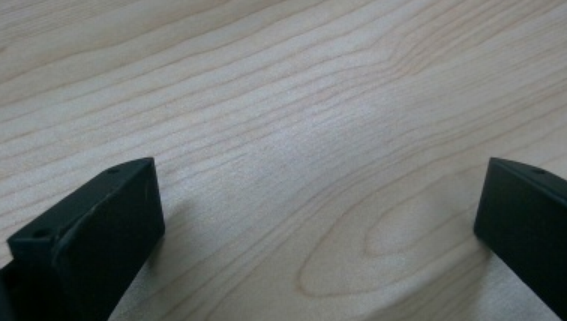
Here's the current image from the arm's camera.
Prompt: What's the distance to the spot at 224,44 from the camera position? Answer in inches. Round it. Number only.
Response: 5

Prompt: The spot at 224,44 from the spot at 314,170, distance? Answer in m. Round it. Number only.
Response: 0.06

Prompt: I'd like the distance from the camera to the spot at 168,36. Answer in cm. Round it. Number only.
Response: 12

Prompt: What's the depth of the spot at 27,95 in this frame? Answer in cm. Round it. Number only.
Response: 11

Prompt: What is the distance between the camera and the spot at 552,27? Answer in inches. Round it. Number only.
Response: 5

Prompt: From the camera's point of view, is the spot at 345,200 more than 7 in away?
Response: No

